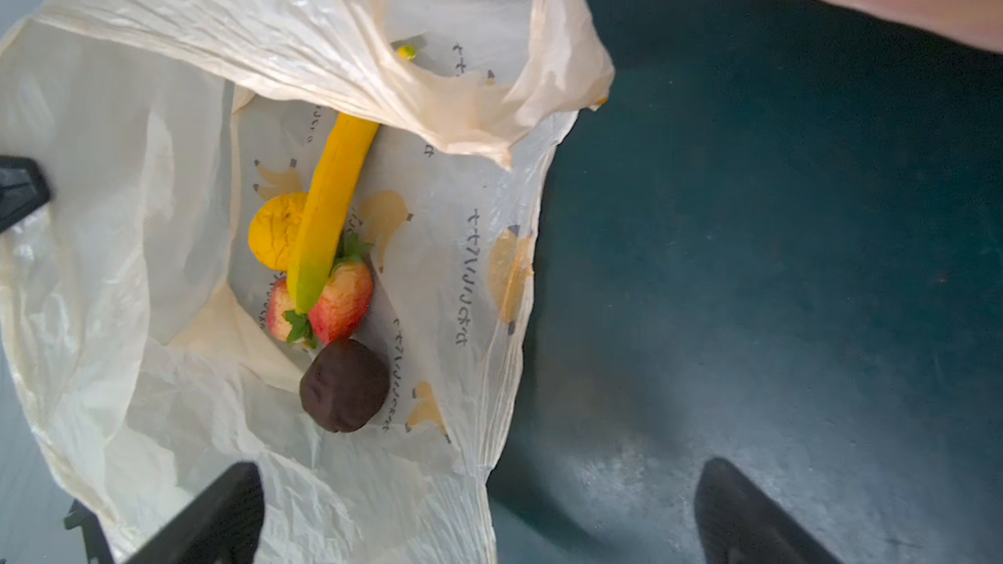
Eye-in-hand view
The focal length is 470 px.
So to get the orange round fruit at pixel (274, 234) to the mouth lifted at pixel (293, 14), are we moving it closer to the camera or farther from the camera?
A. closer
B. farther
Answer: A
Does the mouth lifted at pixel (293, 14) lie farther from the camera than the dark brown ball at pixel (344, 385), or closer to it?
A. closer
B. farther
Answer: A
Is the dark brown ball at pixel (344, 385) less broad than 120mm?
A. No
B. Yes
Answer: B
